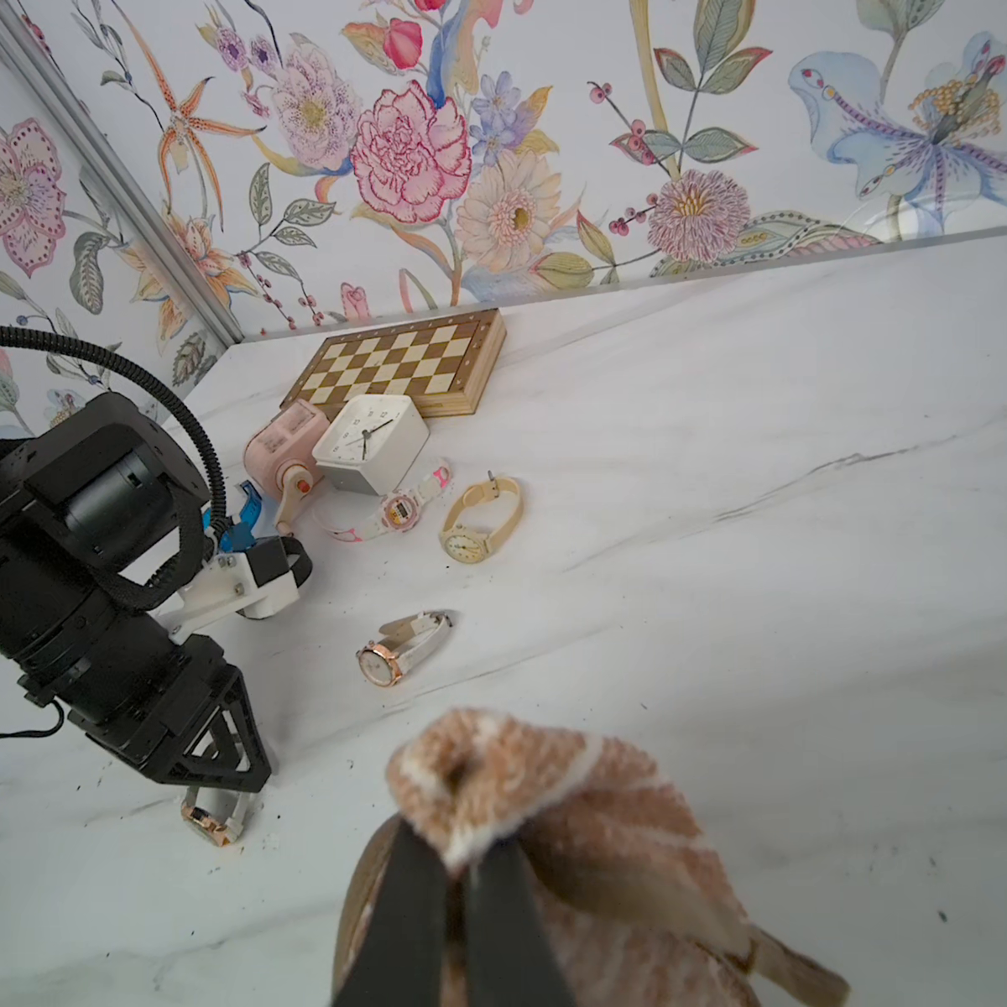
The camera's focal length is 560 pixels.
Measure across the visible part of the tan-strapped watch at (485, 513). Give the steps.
True size ≈ 7.9 cm
Opposite edges: (455, 557), (511, 478)
Size in the image = √((511 − 455)² + (557 − 478)²) = 97 px
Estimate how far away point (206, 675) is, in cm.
31.0
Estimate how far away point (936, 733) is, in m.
0.252
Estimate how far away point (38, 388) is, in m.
0.754
